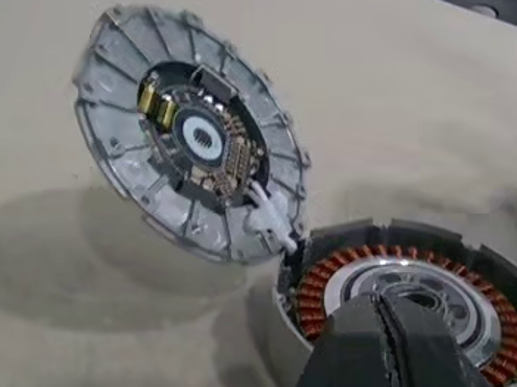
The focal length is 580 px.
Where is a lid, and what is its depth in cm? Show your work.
Position in the image: (186, 128)
Edges: (89, 43), (301, 234)
Size in pixels = sqrt((301 - 89)^2 + (234 - 43)^2) = 285 px
Physical size: about 8.9 cm
Distance from the camera = focal length * physical size / size in pixels = 580 * 8.9 / 285 = 18.1 cm
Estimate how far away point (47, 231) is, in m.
0.224
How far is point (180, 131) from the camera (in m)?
0.186
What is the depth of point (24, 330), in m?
0.181
